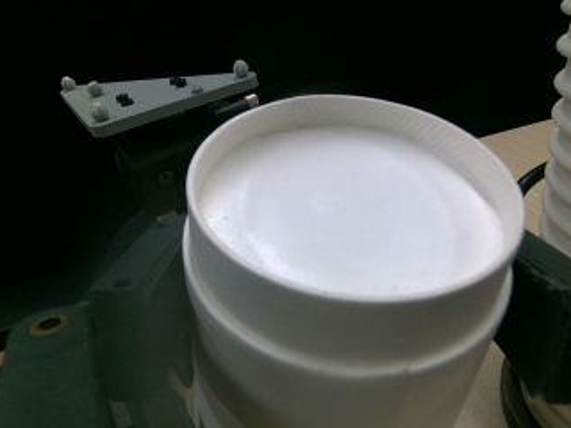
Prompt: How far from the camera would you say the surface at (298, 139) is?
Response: about 8.8 centimetres

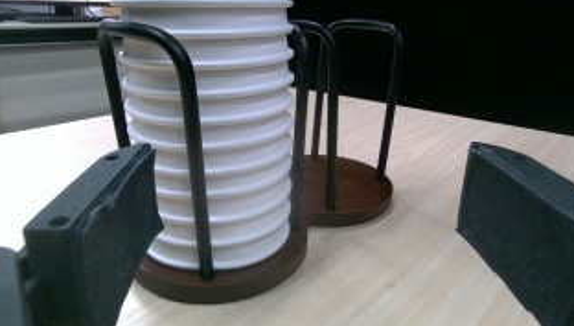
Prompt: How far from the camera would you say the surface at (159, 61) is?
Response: about 16.4 centimetres

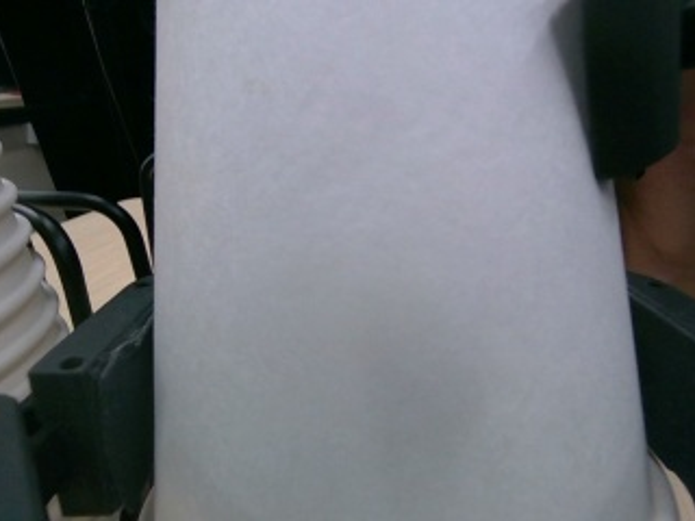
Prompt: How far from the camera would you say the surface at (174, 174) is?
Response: about 6.2 centimetres

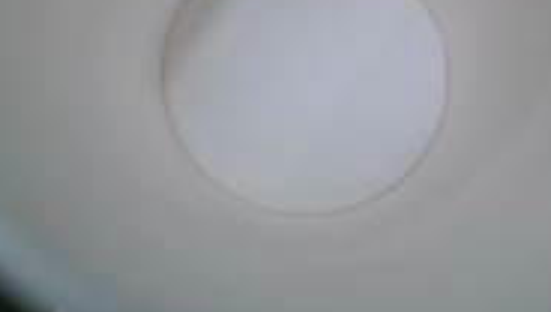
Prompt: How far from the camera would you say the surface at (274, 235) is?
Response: about 13.3 centimetres

